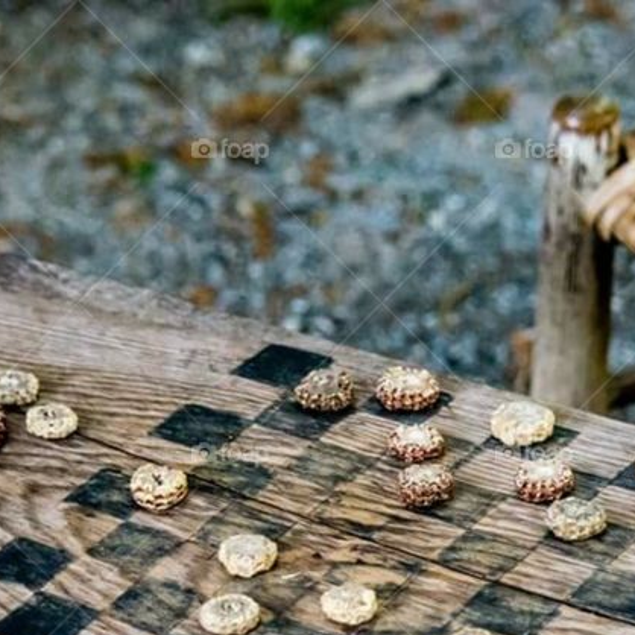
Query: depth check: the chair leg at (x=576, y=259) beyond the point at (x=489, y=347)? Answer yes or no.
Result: no
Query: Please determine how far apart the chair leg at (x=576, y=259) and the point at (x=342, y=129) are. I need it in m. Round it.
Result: 0.9m
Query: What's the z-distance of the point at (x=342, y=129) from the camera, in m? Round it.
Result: 2.7m
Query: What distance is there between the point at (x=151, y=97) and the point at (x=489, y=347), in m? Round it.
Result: 0.5m
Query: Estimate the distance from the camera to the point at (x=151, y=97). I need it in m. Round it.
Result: 2.8m
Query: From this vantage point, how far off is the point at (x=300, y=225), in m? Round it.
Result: 2.5m
